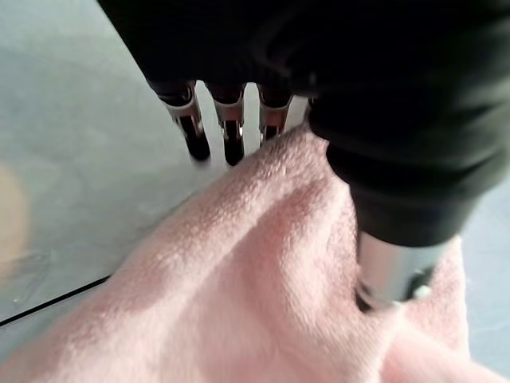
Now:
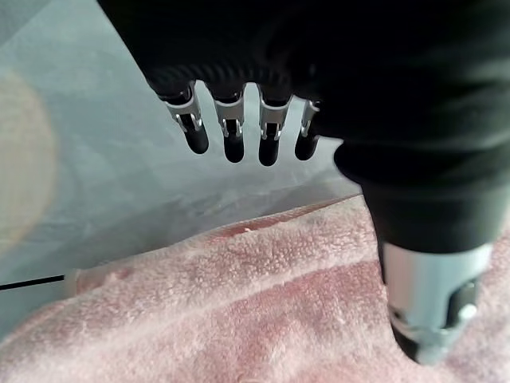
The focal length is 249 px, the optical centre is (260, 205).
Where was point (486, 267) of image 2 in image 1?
hidden
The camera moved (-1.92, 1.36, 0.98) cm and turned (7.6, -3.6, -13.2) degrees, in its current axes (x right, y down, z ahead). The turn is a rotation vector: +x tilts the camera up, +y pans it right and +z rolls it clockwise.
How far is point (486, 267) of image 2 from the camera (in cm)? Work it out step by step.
Same point in image 1: hidden, so can't triangulate
Estimated depth: about 17.1 cm
